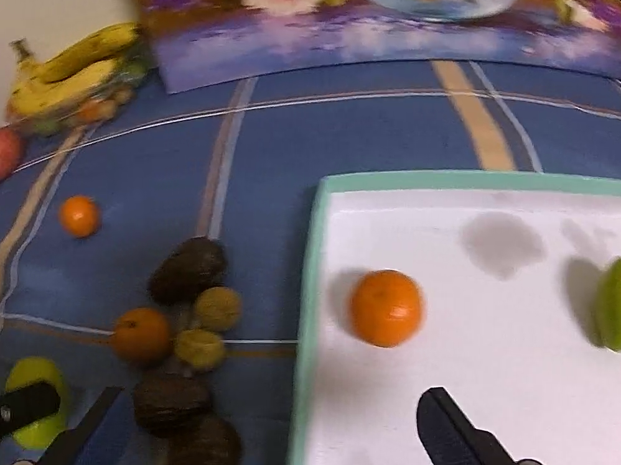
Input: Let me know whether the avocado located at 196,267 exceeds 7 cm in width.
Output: no
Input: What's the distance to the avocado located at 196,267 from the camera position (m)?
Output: 0.216 m
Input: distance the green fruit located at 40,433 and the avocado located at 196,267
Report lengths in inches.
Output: 5.1 in
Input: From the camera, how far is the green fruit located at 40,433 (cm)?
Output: 16.4 cm
